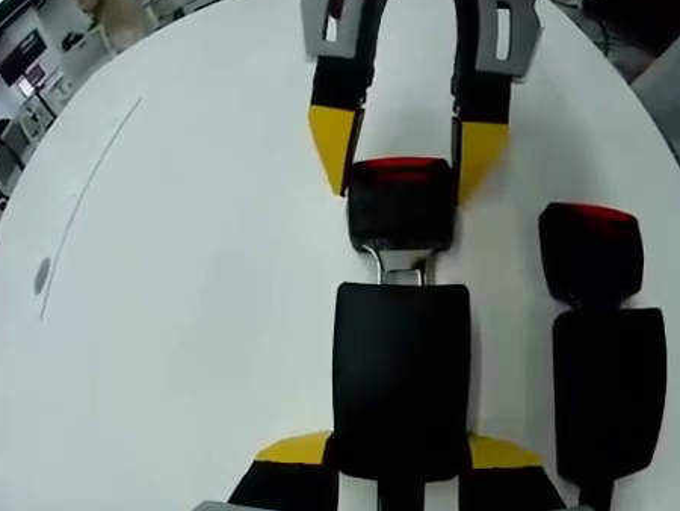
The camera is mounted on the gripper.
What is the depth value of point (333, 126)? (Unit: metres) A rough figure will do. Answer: about 0.14 metres
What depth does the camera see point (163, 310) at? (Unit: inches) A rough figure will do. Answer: about 7 inches
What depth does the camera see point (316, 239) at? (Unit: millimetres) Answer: about 172 millimetres
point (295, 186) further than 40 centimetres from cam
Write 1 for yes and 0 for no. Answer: 0
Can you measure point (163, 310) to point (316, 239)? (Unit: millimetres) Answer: about 105 millimetres
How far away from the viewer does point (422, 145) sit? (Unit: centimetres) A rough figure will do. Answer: about 19 centimetres
